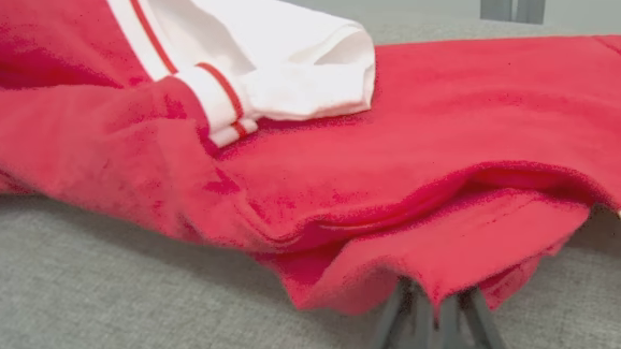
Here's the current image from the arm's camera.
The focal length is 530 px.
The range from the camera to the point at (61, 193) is 196 millimeters.
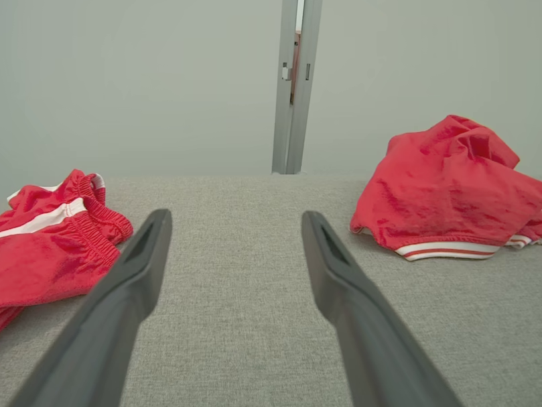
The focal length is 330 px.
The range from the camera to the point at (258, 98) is 758 millimeters.
